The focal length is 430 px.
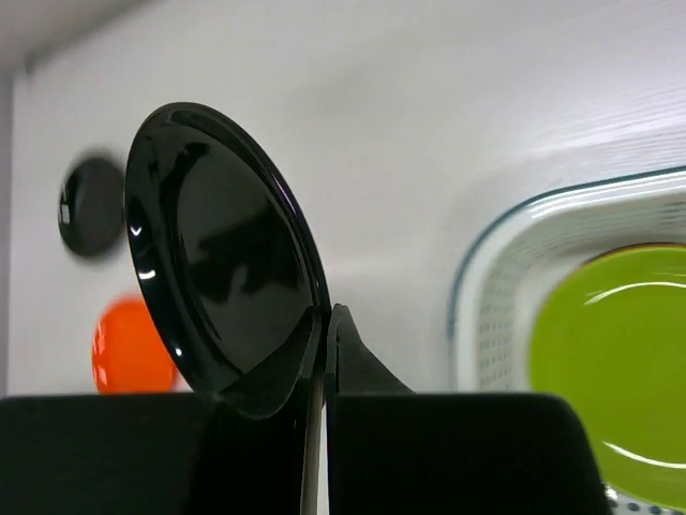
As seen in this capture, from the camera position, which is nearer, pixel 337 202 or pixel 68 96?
pixel 337 202

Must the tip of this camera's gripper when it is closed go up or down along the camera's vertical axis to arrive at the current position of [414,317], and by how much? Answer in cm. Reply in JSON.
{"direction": "down", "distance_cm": 2.8}

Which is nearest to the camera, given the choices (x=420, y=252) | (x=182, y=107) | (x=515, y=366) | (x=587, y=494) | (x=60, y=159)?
(x=587, y=494)

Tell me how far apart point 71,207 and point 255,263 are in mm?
536

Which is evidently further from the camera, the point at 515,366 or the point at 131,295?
the point at 131,295

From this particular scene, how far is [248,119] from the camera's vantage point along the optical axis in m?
0.459

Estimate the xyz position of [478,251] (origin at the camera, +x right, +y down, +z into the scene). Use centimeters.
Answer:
(8.0, -0.5, 25.4)

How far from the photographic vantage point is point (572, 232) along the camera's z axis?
0.265 meters

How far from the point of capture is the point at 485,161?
339mm

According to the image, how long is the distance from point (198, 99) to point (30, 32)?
0.401 m

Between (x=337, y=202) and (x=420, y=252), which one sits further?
(x=337, y=202)

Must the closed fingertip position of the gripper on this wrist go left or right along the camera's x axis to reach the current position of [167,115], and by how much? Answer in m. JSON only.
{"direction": "left", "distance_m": 0.067}

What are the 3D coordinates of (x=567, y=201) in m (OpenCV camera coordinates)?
(0.122, -0.033, 0.232)

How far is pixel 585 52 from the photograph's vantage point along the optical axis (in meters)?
0.309

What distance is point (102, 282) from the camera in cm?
56.3

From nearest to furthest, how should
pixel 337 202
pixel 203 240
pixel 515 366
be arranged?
pixel 203 240, pixel 515 366, pixel 337 202

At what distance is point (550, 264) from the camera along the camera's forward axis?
1.002 feet

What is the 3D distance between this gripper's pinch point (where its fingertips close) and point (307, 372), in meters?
0.061

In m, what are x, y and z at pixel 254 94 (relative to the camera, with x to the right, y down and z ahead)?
(-0.098, -0.179, 0.456)

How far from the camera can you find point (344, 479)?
3.0 cm

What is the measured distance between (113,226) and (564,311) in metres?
0.522

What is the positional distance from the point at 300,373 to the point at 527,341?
26.7cm

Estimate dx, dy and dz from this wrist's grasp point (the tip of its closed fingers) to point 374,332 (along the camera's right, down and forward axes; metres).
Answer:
(0.031, 0.044, 0.226)

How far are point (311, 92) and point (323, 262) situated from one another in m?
0.171

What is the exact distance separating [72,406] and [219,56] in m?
0.530

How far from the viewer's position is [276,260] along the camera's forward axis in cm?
17.7

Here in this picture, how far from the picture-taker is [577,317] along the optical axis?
274 millimetres
